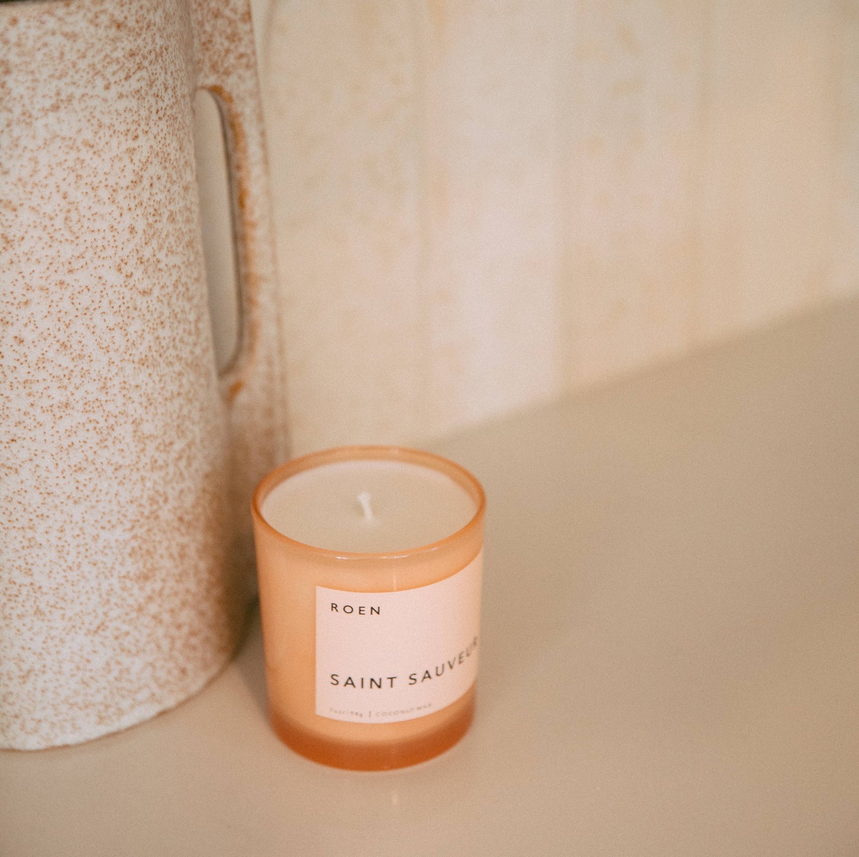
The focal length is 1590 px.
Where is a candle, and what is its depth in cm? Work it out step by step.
Location: (370, 604)
Edges: (368, 447), (373, 768)
Apparent span = √((373 − 368)² + (768 − 447)²) = 321 px
Physical span ≈ 11.0 cm
Distance = focal length × physical span ÷ apparent span = 1590 × 11.0 ÷ 321 = 54.5 cm
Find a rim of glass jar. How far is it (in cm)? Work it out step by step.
Location: (370, 456)
Edges: (254, 494), (484, 495)
Apparent span = √((484 − 254)² + (495 − 494)²) = 230 px
Physical span ≈ 8.3 cm
Distance = focal length × physical span ÷ apparent span = 1590 × 8.3 ÷ 230 = 57.4 cm
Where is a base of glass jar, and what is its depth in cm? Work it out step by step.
Location: (375, 750)
Edges: (291, 749), (465, 733)
Apparent span = √((465 − 291)² + (749 − 733)²) = 175 px
Physical span ≈ 6.1 cm
Distance = focal length × physical span ÷ apparent span = 1590 × 6.1 ÷ 175 = 55.4 cm
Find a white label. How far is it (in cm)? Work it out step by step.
Location: (397, 648)
Edges: (316, 686), (480, 611)
Apparent span = √((480 − 316)² + (686 − 611)²) = 180 px
Physical span ≈ 6.0 cm
Distance = focal length × physical span ÷ apparent span = 1590 × 6.0 ÷ 180 = 53.0 cm
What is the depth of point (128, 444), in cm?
53.4
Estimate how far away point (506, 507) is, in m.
0.729
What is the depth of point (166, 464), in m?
0.548
